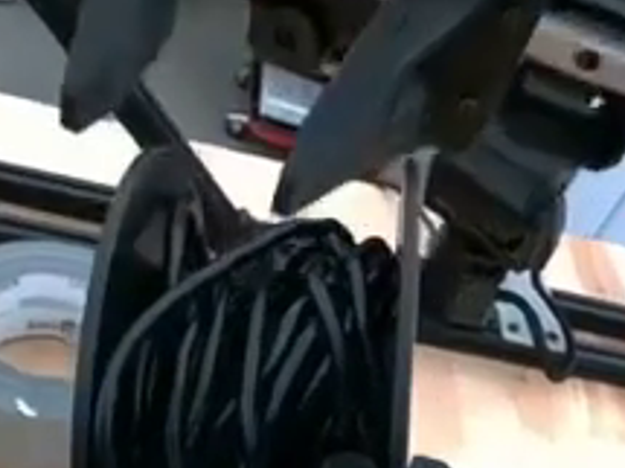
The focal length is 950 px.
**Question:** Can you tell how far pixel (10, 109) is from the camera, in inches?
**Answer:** The camera is 28.6 in from pixel (10, 109).

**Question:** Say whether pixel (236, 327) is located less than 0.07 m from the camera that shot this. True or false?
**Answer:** false

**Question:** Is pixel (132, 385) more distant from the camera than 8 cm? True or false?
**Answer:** true

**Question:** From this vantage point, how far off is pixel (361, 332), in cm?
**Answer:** It's about 11.8 cm away.

